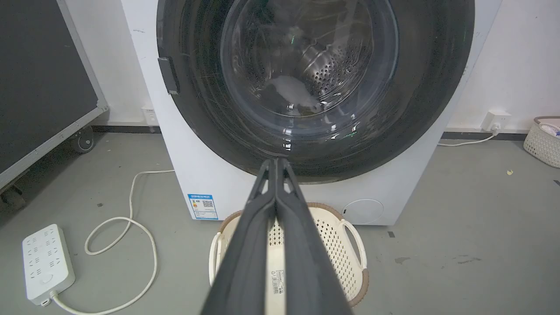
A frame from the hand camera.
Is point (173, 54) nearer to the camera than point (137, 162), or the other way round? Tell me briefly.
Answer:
Point (173, 54) is closer.
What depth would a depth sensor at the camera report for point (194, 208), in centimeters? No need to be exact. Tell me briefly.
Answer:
About 62 cm from the camera.
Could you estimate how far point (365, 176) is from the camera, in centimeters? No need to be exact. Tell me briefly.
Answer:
It's about 52 cm away.
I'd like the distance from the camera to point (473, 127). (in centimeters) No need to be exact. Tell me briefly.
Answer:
104 cm, roughly.
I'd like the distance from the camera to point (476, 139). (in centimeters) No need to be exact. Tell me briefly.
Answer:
That's 105 cm.
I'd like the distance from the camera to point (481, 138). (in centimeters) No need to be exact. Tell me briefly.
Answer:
Depth: 105 cm.
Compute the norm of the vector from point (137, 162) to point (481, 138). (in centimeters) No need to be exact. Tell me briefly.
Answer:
Around 168 cm, point to point.
